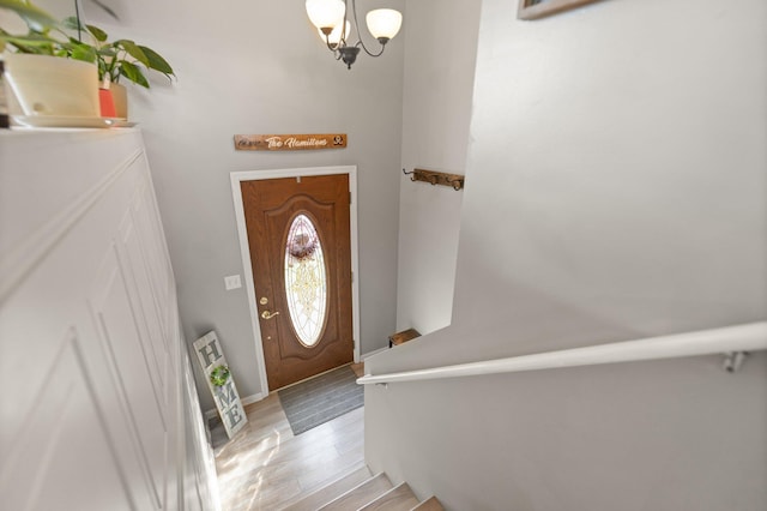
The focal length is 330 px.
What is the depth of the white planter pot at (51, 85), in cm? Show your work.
Edges: (6, 80), (98, 84)
Real size ~ 18.8 cm
Apparent size = sqrt((98 - 6)**2 + (84 - 80)**2) = 92 px
Depth = focal length * real size / apparent size = 330 * 18.8 / 92 = 67.4 cm
